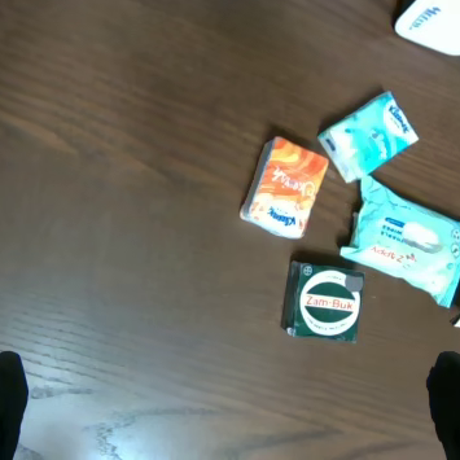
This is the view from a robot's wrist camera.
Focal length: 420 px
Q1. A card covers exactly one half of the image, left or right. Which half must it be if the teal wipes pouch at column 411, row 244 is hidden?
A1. right

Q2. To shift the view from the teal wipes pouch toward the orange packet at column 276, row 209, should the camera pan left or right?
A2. left

